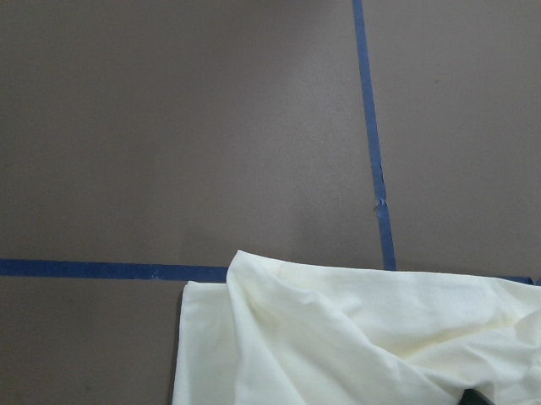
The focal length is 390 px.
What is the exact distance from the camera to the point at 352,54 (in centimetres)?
35.5

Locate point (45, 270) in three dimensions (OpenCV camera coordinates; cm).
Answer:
(-13.6, 4.0, 23.7)

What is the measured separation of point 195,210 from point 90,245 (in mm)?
70

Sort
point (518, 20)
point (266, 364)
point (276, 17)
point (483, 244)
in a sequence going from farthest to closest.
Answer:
point (518, 20) > point (276, 17) > point (483, 244) > point (266, 364)

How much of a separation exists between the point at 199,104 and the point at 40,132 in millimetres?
110

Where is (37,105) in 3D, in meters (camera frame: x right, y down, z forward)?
(-0.161, -0.068, 0.270)

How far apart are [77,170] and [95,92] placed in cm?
6.2

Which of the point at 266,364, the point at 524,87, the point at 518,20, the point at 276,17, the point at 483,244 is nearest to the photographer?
the point at 266,364

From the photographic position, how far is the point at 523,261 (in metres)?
0.324

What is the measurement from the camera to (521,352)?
272 mm

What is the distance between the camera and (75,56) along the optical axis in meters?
0.289

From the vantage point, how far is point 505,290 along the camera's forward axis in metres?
0.298

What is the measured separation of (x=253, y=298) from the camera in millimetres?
246

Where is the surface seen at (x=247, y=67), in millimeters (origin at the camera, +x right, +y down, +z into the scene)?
(-19, -112, 321)

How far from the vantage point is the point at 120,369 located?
228 millimetres

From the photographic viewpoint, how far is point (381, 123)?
33.7cm

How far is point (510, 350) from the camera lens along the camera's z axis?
270 mm

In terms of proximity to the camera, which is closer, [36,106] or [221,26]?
[36,106]

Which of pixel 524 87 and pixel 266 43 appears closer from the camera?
pixel 266 43

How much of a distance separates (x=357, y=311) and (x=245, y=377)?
3.33 inches

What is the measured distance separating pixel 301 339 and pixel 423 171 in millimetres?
178

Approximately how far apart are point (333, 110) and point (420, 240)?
0.127 metres

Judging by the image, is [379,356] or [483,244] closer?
[379,356]
